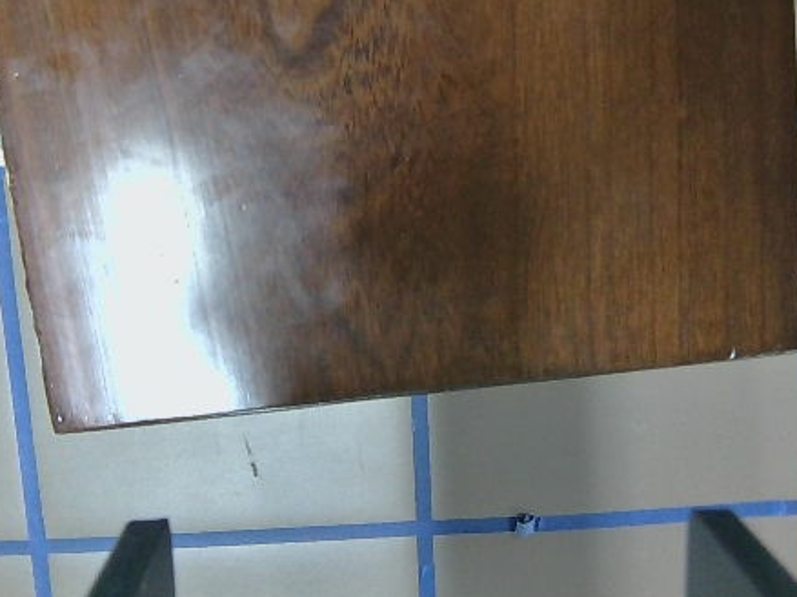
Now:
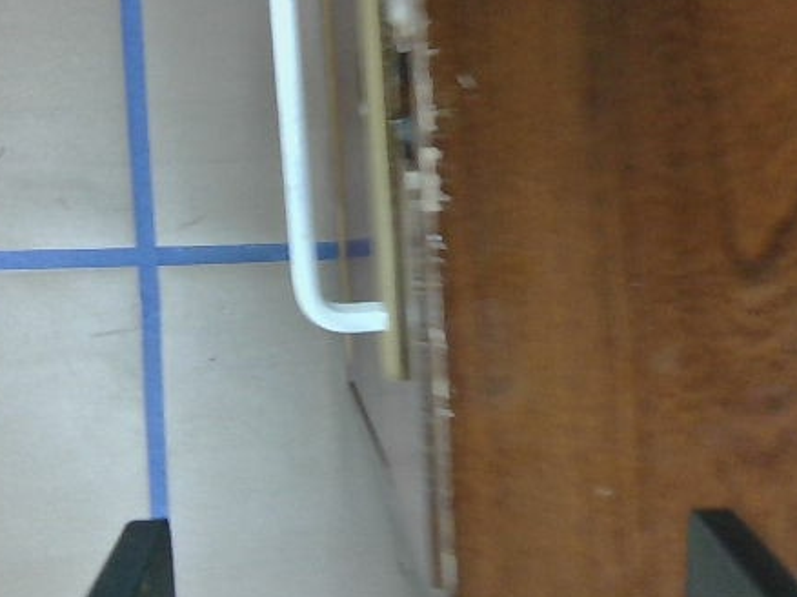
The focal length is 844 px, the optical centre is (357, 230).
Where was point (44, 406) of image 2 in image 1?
out of view
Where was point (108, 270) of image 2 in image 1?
out of view
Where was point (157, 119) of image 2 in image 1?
out of view
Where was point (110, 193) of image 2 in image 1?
out of view
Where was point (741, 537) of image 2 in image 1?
on the gripper
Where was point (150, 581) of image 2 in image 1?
on the gripper
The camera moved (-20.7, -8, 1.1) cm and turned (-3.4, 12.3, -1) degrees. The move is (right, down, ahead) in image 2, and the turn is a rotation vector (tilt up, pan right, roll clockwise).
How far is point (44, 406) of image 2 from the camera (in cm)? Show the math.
In image 1: out of view, so can't triangulate
Depth by eye ≈ 41.8 cm
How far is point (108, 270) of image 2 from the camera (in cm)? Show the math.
In image 1: out of view, so can't triangulate
Depth by eye ≈ 41.0 cm
